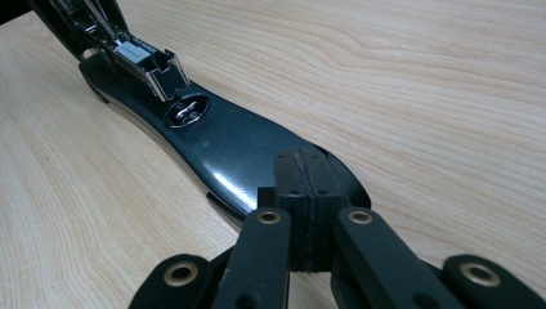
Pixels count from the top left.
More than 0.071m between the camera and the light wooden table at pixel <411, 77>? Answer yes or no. yes
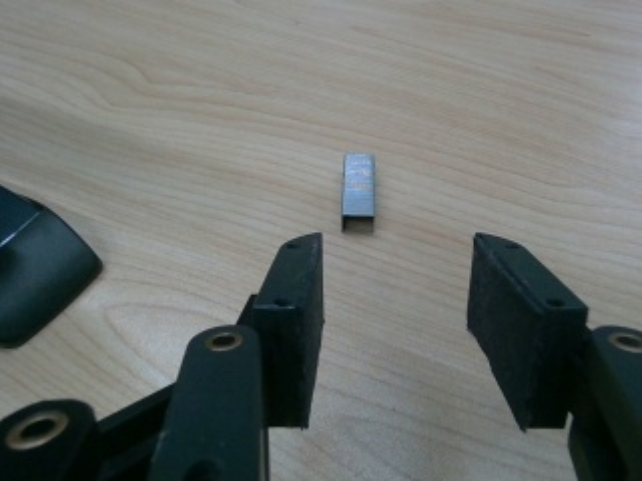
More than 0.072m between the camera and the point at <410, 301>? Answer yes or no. yes
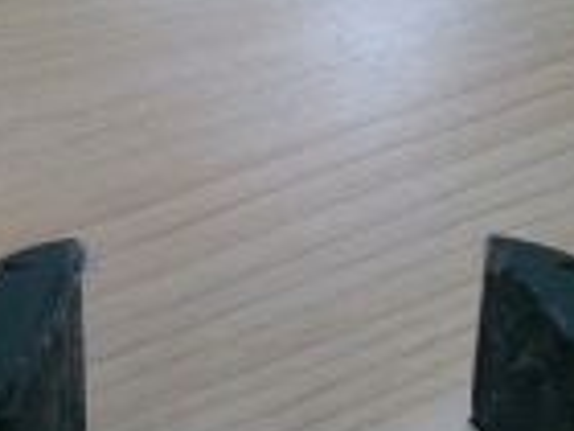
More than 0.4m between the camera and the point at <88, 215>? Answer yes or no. no
